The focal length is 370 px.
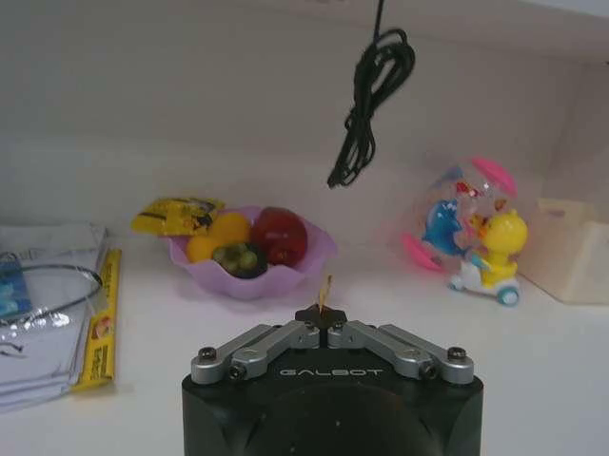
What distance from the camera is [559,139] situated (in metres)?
0.628

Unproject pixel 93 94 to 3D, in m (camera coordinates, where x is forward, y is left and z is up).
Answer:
(0.475, 0.265, 0.176)

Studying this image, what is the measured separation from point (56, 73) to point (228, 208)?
27.4cm

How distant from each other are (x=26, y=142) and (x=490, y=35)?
60.2 cm

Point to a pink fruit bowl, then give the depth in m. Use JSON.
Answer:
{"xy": [249, 260], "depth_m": 0.415}

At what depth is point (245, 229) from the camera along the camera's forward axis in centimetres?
50.4

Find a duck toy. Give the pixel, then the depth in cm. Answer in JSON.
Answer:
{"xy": [503, 236], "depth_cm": 47.3}

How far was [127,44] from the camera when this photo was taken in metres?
0.460

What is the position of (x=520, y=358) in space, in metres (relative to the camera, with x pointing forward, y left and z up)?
(0.391, -0.233, -0.136)

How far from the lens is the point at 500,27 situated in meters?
0.398

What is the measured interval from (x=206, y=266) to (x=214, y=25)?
311 mm

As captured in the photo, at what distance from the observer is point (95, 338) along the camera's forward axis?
33.1cm

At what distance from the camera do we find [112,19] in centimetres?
44.7

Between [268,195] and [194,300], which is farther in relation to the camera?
[268,195]

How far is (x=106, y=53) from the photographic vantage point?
46.0 centimetres

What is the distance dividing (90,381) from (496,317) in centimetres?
44.3

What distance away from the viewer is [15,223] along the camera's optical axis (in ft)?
1.692

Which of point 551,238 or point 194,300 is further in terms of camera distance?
point 551,238
